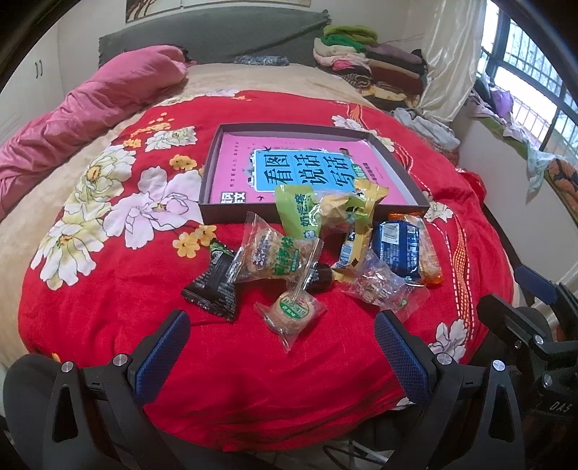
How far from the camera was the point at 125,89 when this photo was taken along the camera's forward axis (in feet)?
1.409

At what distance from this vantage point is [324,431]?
0.585 feet

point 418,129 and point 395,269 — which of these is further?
point 418,129

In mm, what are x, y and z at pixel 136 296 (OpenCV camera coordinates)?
(-143, 47, 177)

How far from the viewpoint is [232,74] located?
0.883m

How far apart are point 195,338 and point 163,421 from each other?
0.088 metres

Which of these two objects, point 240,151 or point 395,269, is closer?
point 395,269

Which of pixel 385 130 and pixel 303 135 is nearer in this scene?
pixel 303 135

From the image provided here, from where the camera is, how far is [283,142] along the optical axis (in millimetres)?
369

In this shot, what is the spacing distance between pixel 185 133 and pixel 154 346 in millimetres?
385

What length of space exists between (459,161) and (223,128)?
1845mm

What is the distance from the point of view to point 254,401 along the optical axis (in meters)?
0.152

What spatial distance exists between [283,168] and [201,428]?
1.102ft

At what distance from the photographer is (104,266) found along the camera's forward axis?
19.3cm

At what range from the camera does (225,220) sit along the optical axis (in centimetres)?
23.2

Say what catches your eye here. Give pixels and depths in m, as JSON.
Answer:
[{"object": "tray", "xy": [217, 170], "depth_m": 0.299}, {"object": "snacks", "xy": [311, 250], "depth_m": 0.205}]

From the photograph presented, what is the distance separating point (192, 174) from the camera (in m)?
0.283

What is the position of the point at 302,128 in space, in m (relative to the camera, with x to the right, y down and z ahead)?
(0.033, -0.225, 0.378)
